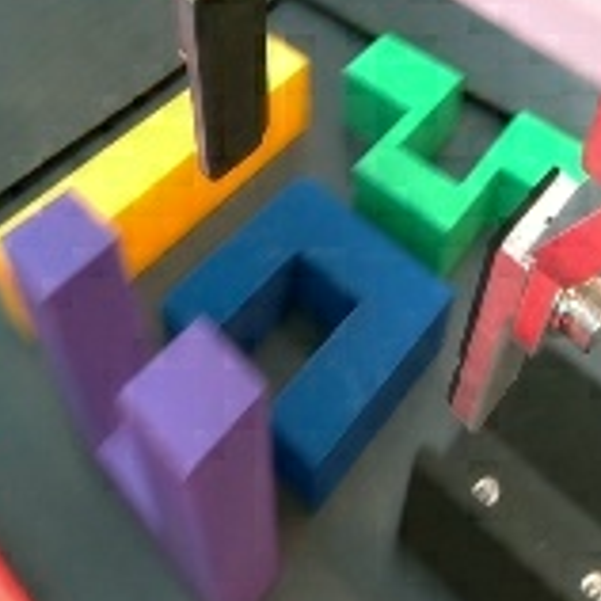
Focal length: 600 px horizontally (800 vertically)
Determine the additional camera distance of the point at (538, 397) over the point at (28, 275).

6.8 cm

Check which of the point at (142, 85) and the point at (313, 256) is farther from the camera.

the point at (142, 85)

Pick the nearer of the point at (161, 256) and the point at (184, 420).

the point at (184, 420)

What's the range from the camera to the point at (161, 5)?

42.6 cm

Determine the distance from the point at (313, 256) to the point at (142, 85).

18.9 cm

